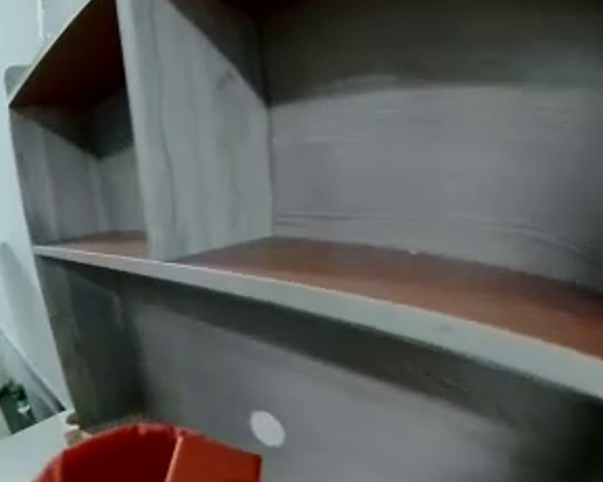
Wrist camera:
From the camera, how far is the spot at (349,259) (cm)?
19.5 centimetres.
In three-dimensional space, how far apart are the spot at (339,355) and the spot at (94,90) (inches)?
17.0 inches.
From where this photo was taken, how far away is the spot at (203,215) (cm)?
21.8 centimetres.
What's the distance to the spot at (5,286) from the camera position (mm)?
901 millimetres.
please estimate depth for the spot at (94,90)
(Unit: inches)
13.9 inches.
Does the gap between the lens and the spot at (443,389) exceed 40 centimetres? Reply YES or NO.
NO.
